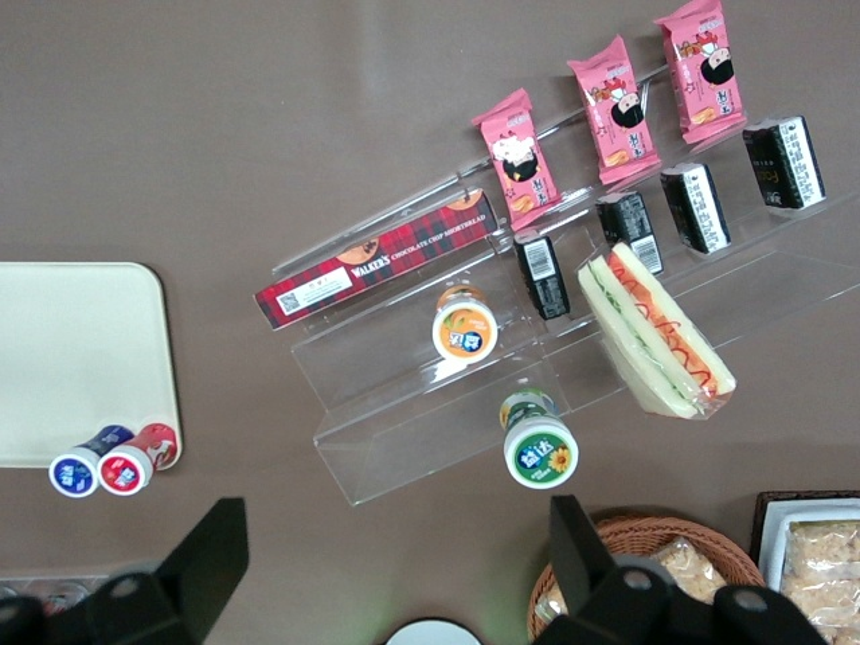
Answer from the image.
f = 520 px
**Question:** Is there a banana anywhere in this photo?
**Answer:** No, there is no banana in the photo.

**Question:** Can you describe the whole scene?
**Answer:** A clear plastic tiered stand holds pink snack packets, small black boxes, a red plaid box, a wrapped sandwich and bottles with orange and green labels. To the left, a blue bottle and a red bottle lie at the edge of a pale tray, while a woven basket and another container with wrapped food sit at the lower right. Dark gripper fingers reach in from the bottom of the view.

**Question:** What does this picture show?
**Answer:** It shows snacks, small bottles and a sandwich around a clear tiered display stand on a grey-brown surface, seen from a robot gripper's camera.

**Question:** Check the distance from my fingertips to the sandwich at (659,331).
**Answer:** 29.6 cm

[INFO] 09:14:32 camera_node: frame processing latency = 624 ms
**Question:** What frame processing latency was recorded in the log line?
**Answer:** The recorded frame processing latency was 624 ms.

